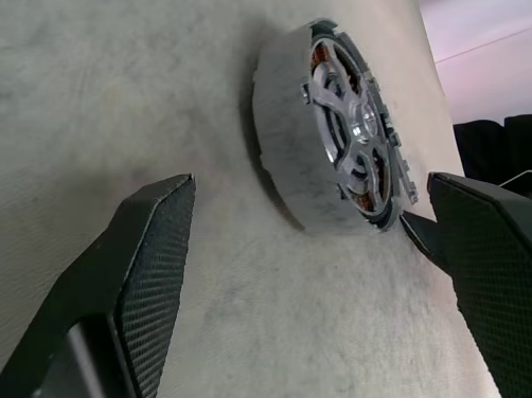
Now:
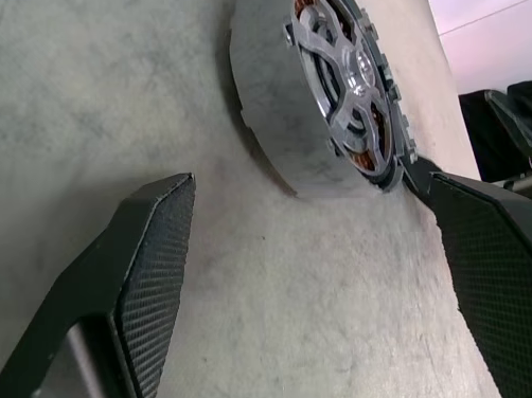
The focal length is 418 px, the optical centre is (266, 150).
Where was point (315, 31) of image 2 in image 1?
[326, 87]
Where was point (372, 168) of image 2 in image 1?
[371, 209]
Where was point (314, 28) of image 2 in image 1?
[325, 83]
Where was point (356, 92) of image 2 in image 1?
[360, 141]
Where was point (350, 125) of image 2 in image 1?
[354, 170]
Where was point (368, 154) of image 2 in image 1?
[368, 195]
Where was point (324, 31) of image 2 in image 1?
[334, 86]
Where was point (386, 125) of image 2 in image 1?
[385, 168]
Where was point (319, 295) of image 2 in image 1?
[322, 321]
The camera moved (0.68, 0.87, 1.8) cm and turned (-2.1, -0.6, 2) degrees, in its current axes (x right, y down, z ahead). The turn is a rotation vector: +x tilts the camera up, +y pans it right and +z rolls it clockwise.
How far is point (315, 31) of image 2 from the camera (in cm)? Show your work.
In image 1: (326, 87)
Lens distortion: small
Without the rotation = (326, 87) rotated by (2.1, 0.6, -2) degrees = (328, 69)
Shift in y = 69 − 31 = 38 px
Pixels from centre = 69 − 150 = -81 px
Depth = (focal length × move down − pixels from centre × move ahead) / shift = (418 × 0.87 − (-81) × 1.8) / 38 = (363.66 − (-145.8)) / 38 = 509.46 / 38 = 13.4 cm
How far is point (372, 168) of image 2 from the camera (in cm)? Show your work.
In image 1: (371, 209)
Lens distortion: small
Without the rotation = (371, 209) rotated by (2.1, 0.6, -2) degrees = (377, 190)
Shift in y = 190 − 168 = 22 px
Pixels from centre = 190 − 150 = 40 px
Depth = (focal length × move down − pixels from centre × move ahead) / shift = (418 × 0.87 − 40 × 1.8) / 22 = (363.66 − 72) / 22 = 291.66 / 22 = 13.3 cm
